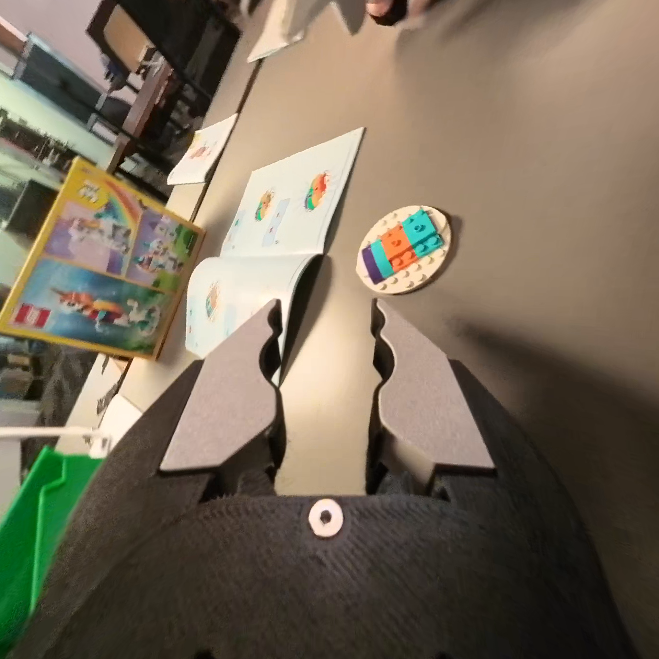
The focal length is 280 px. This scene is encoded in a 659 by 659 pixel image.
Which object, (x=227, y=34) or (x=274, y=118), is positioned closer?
(x=274, y=118)

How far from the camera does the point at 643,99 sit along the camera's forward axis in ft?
0.426

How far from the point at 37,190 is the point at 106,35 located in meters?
1.298

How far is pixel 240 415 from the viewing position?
0.074 m

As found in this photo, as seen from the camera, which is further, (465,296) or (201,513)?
(465,296)

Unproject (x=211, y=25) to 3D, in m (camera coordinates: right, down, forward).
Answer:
(-0.704, -1.810, 1.647)

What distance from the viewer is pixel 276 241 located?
271 millimetres

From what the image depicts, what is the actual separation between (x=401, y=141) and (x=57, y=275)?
1.158 ft

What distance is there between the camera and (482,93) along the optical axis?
0.606 feet

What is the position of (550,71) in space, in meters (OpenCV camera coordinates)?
(0.128, -0.150, 0.161)

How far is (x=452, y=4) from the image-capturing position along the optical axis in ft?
0.745

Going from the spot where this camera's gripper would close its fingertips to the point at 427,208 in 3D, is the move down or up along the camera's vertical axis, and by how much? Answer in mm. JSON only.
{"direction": "up", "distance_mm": 64}

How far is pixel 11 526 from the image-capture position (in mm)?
189

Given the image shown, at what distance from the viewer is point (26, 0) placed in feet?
13.270

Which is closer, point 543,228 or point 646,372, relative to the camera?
point 646,372

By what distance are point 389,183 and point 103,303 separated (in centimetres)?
32.8

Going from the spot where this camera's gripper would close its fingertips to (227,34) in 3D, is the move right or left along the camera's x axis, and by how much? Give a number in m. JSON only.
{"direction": "left", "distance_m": 0.633}

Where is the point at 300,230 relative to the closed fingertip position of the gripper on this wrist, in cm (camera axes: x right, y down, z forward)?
(-2.7, -7.5, 10.1)

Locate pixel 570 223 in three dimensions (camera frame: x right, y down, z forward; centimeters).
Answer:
(11.6, -5.1, 13.3)

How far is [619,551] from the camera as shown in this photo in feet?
0.312

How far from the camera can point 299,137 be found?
314 mm

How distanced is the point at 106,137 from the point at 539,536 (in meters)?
7.020

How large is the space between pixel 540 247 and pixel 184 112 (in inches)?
210.96

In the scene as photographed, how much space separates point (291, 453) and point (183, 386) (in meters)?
0.128

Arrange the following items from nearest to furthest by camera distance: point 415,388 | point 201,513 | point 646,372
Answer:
point 201,513 < point 415,388 < point 646,372

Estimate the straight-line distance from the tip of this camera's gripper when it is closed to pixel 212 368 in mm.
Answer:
78

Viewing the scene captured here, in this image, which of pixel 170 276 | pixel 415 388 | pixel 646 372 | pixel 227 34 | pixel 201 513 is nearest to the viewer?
pixel 201 513
